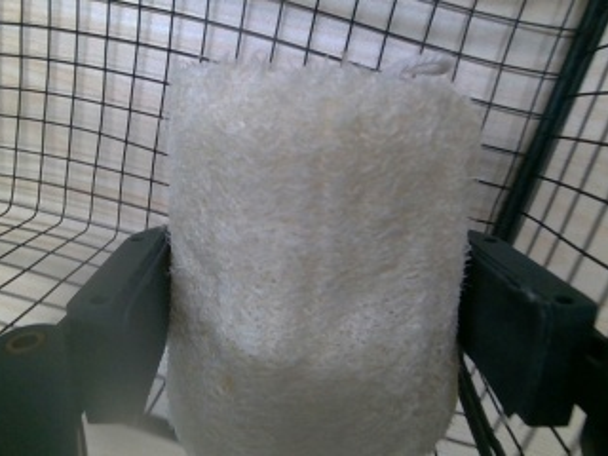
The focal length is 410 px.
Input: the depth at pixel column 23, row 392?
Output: around 5.1 cm
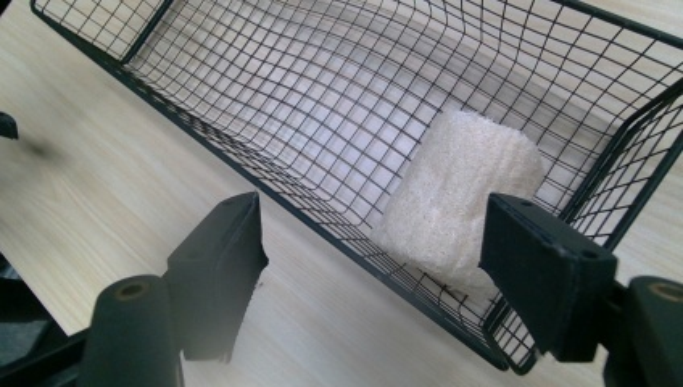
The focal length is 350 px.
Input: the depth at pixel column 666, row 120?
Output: around 19.1 cm
